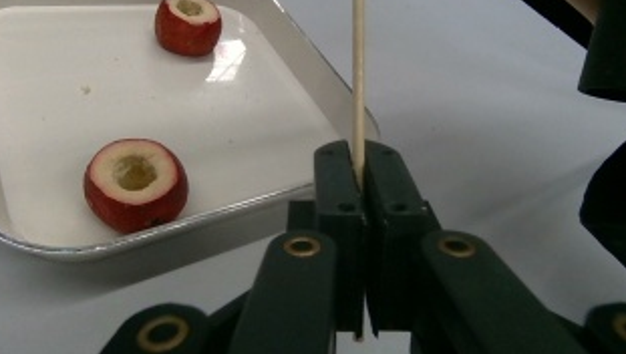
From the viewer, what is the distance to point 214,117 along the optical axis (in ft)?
0.619

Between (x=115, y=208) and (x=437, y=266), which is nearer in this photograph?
(x=437, y=266)

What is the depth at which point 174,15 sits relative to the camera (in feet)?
0.629

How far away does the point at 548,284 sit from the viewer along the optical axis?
194 millimetres

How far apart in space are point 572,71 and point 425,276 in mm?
371

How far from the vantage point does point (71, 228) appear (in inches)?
5.42

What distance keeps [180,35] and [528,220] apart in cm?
19.0

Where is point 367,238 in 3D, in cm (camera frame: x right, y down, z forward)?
(1.0, 1.1, 8.2)

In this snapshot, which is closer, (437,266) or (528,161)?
(437,266)

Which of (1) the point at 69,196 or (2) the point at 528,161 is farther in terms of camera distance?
(2) the point at 528,161

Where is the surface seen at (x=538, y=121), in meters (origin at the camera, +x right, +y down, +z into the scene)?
(0.149, -0.037, 0.287)

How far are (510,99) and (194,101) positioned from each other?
0.706 ft

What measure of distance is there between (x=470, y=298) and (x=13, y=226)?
133 millimetres

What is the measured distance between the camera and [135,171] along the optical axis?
0.465 ft

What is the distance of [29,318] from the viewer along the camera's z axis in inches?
4.75

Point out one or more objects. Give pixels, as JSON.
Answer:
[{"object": "thin wooden skewer", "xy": [357, 41]}]

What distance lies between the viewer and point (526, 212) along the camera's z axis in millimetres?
222

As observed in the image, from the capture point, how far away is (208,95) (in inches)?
7.71
